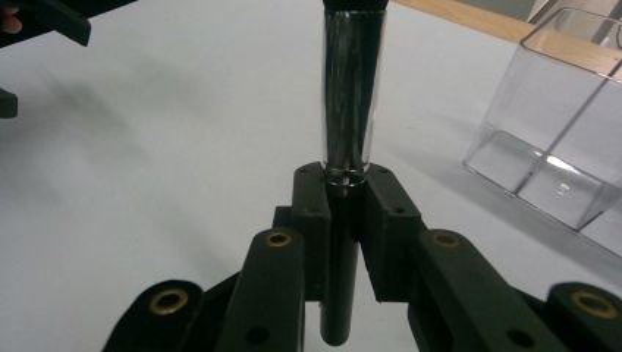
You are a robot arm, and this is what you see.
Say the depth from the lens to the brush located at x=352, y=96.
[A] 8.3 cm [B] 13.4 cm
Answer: A
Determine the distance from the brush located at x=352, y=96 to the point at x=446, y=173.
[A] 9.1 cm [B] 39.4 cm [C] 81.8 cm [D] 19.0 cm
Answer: D
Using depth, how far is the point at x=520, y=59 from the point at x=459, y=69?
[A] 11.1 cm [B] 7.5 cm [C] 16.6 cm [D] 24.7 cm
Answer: C
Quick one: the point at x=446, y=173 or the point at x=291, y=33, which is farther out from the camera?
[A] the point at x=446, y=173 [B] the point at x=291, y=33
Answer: B
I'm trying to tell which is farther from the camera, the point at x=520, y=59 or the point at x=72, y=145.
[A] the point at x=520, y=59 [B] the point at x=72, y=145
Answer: B
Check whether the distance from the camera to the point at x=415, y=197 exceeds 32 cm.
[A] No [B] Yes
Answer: A
